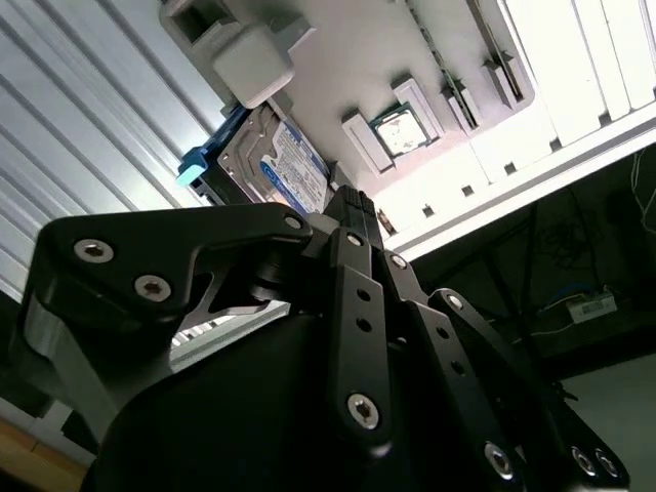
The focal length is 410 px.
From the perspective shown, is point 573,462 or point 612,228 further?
point 612,228

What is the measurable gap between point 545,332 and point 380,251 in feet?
5.46

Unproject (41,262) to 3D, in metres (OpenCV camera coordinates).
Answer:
(-0.049, 0.003, 0.069)

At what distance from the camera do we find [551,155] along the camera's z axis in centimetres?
34.7

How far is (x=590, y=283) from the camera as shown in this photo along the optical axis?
1399mm

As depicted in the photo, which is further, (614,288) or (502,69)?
(614,288)

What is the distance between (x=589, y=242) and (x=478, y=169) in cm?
119.8

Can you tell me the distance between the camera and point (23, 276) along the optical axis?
0.45 meters

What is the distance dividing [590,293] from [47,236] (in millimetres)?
1686

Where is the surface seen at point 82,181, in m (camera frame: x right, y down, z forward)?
(-0.233, -0.059, 0.384)

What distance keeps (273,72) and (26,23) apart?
260 mm

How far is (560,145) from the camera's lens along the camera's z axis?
13.52 inches

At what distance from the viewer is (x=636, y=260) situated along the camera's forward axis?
4.424ft

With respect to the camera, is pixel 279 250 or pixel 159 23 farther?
pixel 159 23

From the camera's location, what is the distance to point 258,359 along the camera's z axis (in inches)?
2.92

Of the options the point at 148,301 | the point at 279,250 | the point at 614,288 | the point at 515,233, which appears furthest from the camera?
the point at 614,288

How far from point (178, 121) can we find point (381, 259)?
11.25 inches

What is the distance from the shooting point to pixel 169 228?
8.8 cm

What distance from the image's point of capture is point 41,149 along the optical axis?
367 millimetres

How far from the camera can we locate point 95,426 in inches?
2.58

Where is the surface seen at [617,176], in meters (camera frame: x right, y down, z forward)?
(0.864, -0.200, 1.191)

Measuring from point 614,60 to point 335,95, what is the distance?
213mm

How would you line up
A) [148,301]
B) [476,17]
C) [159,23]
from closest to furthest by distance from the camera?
[148,301], [476,17], [159,23]
